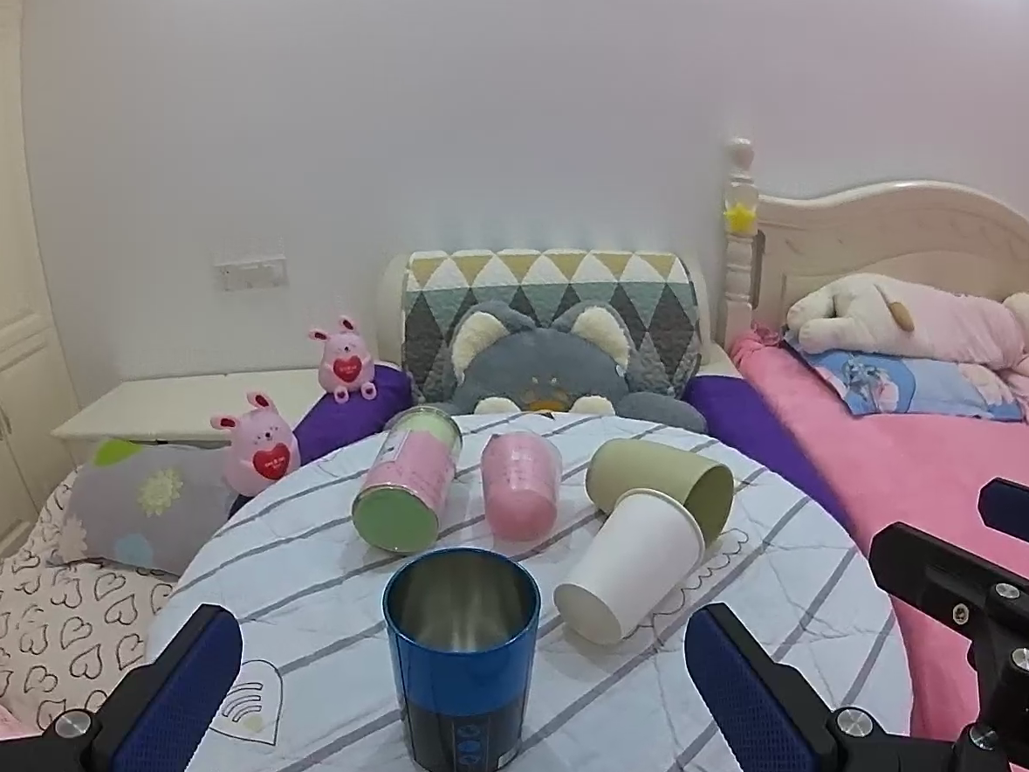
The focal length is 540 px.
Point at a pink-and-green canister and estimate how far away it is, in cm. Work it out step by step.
Location: (407, 480)
Endpoints: (370, 469), (448, 490)
Size in the image = √((448 − 370)² + (490 − 469)²) = 81 px
Actual size ≈ 6.1 cm
Distance from the camera = focal length × actual size / size in the image = 540 × 6.1 / 81 = 40.7 cm
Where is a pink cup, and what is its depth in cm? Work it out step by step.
Location: (518, 482)
Endpoints: (521, 431), (521, 542)
Size in the image = 542 − 431 = 111 px
Actual size ≈ 8.7 cm
Distance from the camera = focal length × actual size / size in the image = 540 × 8.7 / 111 = 42.3 cm
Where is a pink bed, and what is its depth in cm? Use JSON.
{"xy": [908, 483], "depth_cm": 64.1}
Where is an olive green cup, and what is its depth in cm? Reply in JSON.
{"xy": [660, 480], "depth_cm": 35.8}
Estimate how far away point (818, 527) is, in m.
0.380
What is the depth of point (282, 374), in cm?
149.7
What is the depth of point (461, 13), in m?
0.951
